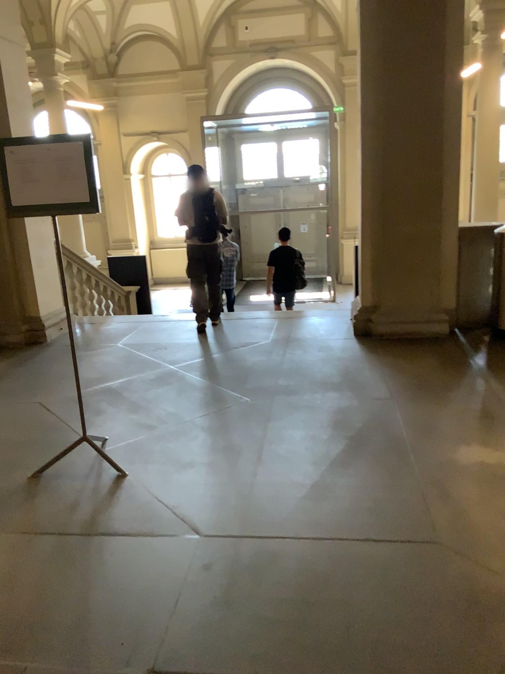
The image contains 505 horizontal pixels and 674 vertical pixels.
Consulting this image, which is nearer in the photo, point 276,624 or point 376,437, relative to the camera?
point 276,624

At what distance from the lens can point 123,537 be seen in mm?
2518

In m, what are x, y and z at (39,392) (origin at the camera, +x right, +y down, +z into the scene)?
(-1.67, 0.49, 4.39)

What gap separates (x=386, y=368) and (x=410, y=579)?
2.58 metres

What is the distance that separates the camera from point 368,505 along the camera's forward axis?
2.63 meters

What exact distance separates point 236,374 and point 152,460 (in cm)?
154

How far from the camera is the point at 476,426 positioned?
3432 mm

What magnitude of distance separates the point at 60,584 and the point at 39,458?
1.25 metres

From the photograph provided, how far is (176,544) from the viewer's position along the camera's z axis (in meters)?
2.43

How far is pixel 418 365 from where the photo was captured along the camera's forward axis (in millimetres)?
4617

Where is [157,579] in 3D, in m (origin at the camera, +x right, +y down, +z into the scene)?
(-0.37, 0.99, 2.22)

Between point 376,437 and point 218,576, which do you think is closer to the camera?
point 218,576

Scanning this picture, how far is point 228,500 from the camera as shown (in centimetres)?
275

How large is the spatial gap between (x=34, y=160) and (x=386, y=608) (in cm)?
263

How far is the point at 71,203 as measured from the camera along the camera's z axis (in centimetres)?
294

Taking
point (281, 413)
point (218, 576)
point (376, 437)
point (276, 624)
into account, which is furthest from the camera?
point (281, 413)

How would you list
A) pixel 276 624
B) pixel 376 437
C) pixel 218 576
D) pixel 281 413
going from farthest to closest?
pixel 281 413 → pixel 376 437 → pixel 218 576 → pixel 276 624

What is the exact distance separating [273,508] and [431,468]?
901mm

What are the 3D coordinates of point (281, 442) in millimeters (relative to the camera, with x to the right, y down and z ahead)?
(181, 677, 3346)

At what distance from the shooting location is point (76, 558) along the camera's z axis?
2387 millimetres

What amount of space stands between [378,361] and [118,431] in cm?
232

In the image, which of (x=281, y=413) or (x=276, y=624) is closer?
(x=276, y=624)

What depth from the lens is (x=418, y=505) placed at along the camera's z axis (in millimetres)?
2615
